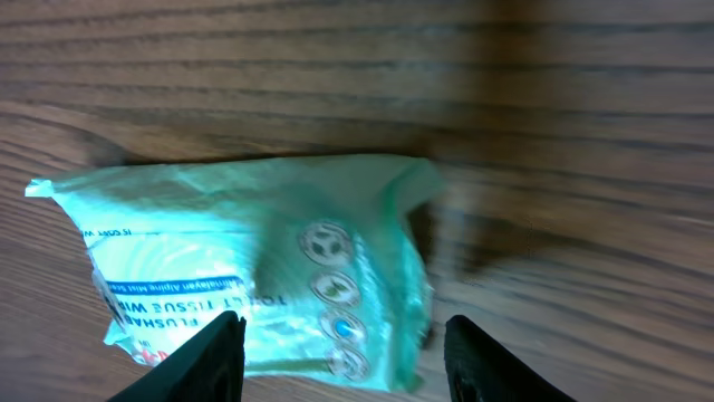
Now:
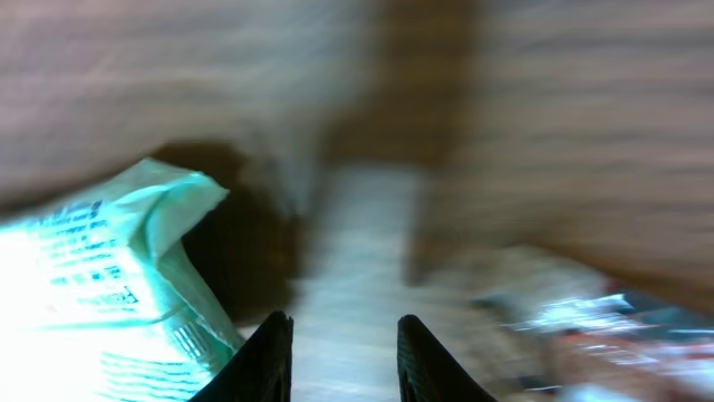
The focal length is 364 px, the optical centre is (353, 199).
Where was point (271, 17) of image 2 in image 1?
out of view
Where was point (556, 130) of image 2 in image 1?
out of view
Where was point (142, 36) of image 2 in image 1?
out of view
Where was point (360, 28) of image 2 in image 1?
out of view
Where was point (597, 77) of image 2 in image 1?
out of view
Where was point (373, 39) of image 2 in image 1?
out of view
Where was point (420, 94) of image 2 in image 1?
out of view
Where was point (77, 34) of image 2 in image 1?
out of view
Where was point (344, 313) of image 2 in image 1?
out of view
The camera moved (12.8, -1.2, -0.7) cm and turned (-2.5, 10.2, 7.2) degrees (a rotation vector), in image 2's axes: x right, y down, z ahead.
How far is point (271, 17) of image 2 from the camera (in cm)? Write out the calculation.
Same point in image 1: out of view, so can't triangulate
Depth by eye ≈ 7.3 cm
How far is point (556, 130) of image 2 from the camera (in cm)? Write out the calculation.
Same point in image 1: out of view, so can't triangulate
Depth by eye ≈ 8.0 cm
